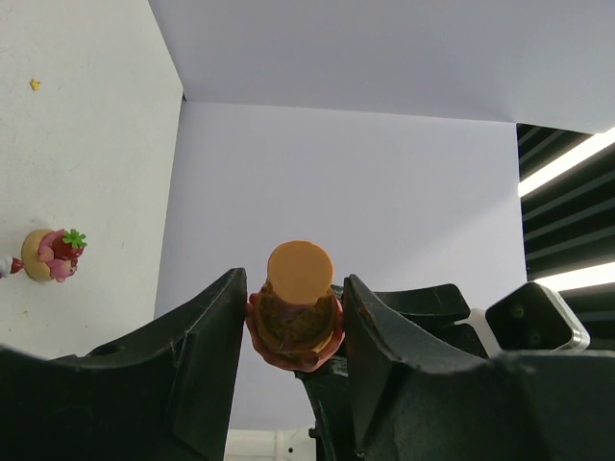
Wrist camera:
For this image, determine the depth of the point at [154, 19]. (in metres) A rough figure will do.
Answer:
That's 0.76 metres.
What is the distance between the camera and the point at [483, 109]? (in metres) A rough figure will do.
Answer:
Its depth is about 1.04 metres.
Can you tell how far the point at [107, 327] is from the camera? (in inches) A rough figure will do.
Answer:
It's about 24 inches away.
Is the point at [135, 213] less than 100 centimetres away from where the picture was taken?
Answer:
yes
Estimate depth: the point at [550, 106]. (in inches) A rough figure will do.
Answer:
It's 40 inches away.
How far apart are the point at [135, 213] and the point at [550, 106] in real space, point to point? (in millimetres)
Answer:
About 1076 millimetres.
